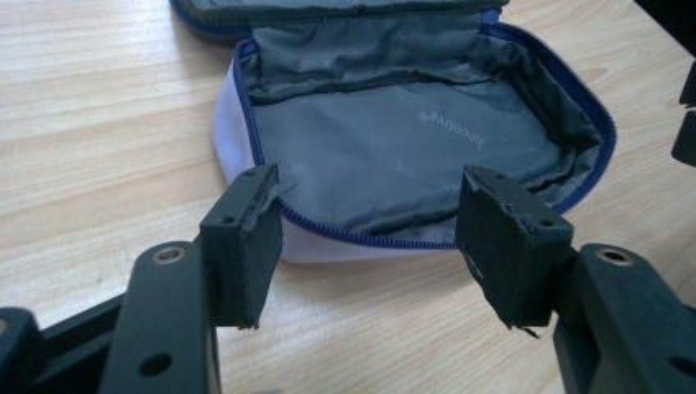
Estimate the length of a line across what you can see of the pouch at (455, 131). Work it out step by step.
Real span ≈ 22.0 cm
Opposite edges: (214, 131), (614, 131)
Span in pixels = 614 − 214 = 400 px
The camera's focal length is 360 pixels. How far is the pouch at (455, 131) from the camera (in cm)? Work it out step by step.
Depth = focal length × real span / span in pixels = 360 × 22.0 / 400 = 19.8 cm
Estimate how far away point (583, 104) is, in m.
0.21
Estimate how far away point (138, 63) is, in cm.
19.2
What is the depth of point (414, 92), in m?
0.23
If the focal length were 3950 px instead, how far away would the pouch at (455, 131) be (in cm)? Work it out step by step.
Depth = focal length × real span / span in pixels = 3950 × 22.0 / 400 = 217.2 cm
